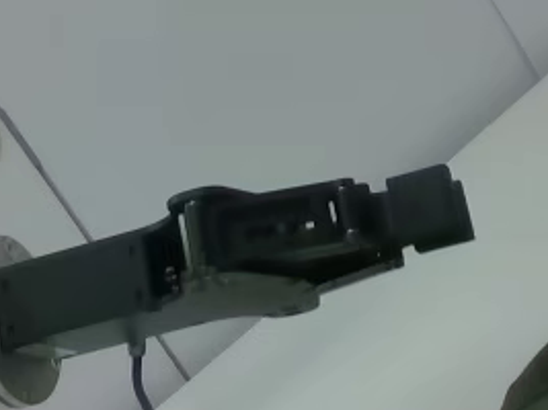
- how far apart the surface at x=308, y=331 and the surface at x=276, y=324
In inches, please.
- 2.2 inches
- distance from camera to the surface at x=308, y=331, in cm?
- 80.8 centimeters
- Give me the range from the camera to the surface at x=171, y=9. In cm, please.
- 89.3 centimeters
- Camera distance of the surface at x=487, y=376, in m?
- 0.603 meters
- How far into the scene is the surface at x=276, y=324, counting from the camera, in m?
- 0.861 meters
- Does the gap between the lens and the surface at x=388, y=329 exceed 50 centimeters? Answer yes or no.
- yes
